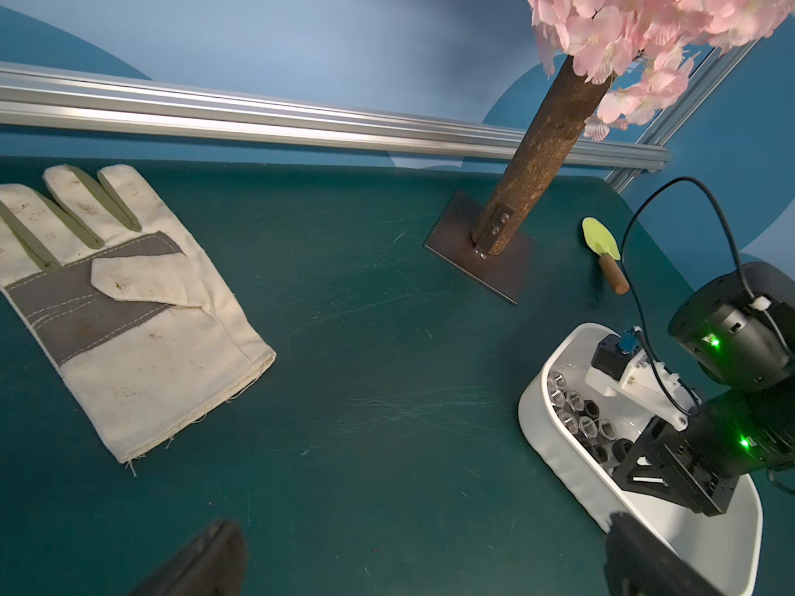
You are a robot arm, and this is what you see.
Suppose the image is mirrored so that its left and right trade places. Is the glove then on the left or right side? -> right
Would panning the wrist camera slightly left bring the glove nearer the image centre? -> yes
